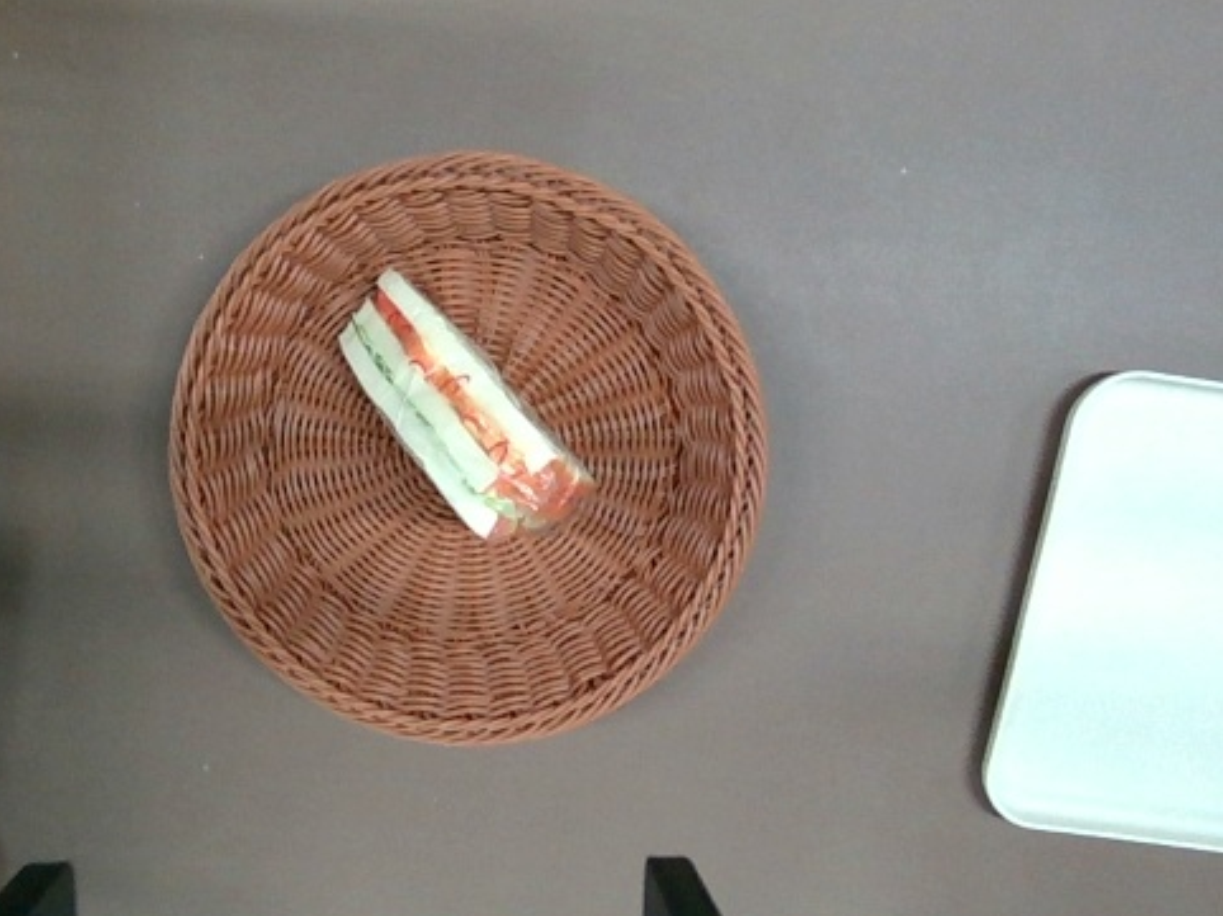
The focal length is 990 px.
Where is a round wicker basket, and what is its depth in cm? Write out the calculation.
Pixel: (280, 617)
Endpoints: (171, 447), (765, 447)
Apparent size = 765 − 171 = 594 px
Actual size ≈ 29.3 cm
Depth = focal length × actual size / apparent size = 990 × 29.3 / 594 = 48.8 cm
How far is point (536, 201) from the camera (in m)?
0.468
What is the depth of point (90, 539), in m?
0.548
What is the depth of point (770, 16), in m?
0.502
